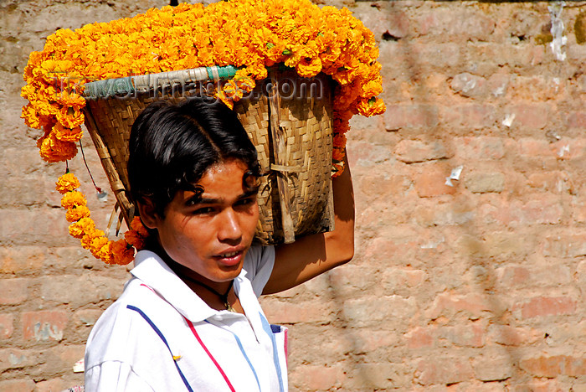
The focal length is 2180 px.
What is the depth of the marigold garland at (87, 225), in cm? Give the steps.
Edges: (56, 185), (144, 245)
True span: about 14.1 cm
Apparent span = sqrt((144 - 56)^2 + (245 - 185)^2) = 107 px
Distance = focal length * true span / apparent span = 2180 * 14.1 / 107 = 287.3 cm
